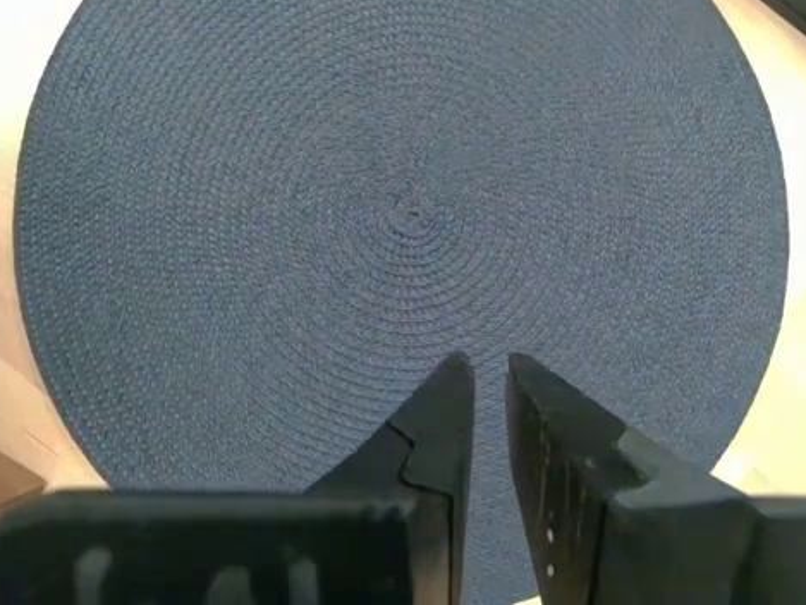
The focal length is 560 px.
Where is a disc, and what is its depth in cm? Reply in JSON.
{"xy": [361, 181], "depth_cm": 27.1}
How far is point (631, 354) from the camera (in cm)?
26.9
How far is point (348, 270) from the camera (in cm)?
26.8
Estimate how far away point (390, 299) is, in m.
0.267
